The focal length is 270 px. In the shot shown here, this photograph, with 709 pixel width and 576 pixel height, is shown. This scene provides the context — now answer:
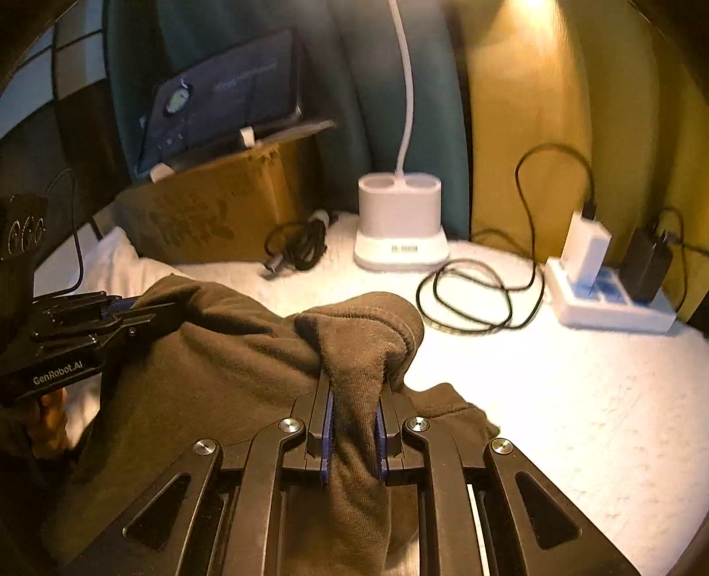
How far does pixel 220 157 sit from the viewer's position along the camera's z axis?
0.237 meters

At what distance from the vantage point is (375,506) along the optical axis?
0.240ft

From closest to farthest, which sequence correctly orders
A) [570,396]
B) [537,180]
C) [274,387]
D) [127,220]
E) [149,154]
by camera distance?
[274,387]
[570,396]
[537,180]
[149,154]
[127,220]

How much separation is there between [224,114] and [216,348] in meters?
0.265

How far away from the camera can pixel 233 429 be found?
0.115 meters

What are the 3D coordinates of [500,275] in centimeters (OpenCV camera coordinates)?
(15.0, -2.7, 25.1)

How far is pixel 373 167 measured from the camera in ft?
0.983

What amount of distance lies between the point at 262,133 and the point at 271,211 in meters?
0.086

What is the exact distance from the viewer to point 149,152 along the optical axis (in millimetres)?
244

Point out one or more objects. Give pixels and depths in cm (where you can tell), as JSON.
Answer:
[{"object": "brown garment", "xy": [231, 354], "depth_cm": 13.3}, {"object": "curtain", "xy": [532, 110], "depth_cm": 14.9}, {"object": "power strip", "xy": [607, 301]}, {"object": "table", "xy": [576, 398], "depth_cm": 14.3}]

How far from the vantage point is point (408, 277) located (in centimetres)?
26.2

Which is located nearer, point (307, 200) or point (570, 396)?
point (570, 396)

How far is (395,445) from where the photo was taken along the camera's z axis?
70 millimetres

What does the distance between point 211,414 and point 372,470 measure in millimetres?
91

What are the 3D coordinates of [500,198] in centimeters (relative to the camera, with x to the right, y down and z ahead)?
(15.6, -10.9, 24.3)

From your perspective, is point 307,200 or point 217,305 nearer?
point 217,305

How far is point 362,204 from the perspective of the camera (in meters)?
0.287
